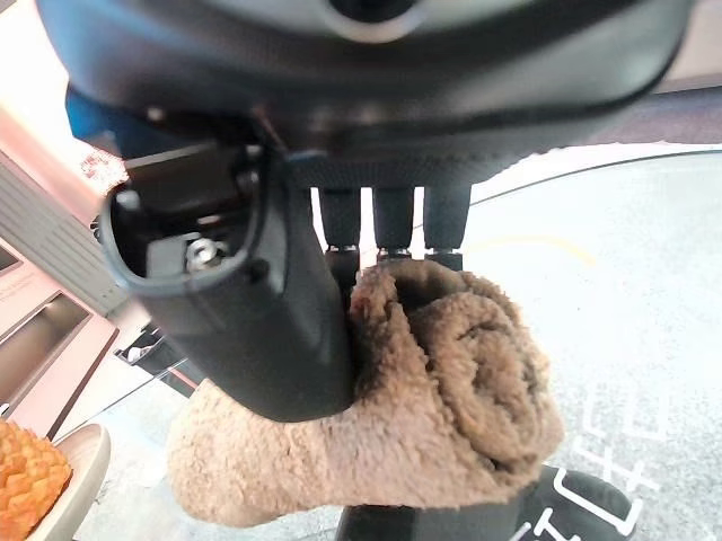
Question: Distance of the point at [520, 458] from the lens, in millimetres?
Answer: 87

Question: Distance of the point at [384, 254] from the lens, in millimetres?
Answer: 138

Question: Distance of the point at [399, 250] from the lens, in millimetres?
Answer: 136

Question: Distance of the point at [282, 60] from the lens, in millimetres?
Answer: 48

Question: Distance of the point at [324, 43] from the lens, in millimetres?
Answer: 45

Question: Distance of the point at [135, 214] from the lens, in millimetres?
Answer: 61

